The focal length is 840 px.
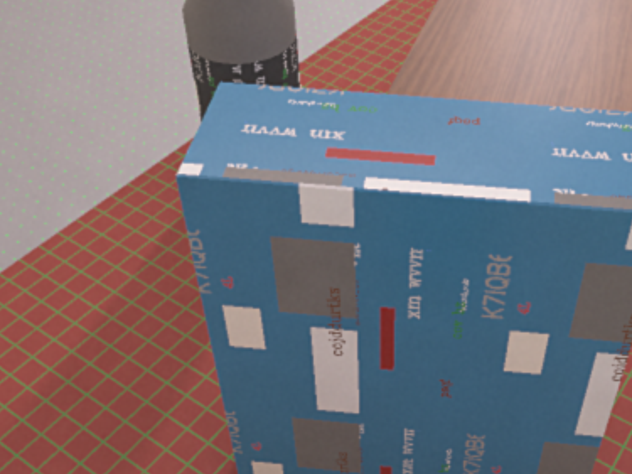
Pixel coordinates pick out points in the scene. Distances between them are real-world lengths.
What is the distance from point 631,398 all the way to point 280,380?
0.711 ft

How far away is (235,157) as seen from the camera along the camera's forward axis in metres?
0.304

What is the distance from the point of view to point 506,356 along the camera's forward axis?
0.336 m

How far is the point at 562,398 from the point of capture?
1.145 ft

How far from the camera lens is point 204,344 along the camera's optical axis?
513 millimetres

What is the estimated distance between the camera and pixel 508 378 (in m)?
0.345

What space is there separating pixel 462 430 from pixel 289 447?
0.281 ft

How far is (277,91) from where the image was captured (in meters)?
0.332

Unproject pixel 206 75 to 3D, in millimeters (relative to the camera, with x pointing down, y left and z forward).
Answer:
(-100, 67, 528)

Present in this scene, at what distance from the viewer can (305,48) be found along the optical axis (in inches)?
87.01

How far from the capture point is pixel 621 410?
460mm

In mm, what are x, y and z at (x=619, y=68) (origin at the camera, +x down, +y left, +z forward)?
(-147, -264, 706)

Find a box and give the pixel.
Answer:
(420, 290)

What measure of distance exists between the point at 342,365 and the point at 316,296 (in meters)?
0.043
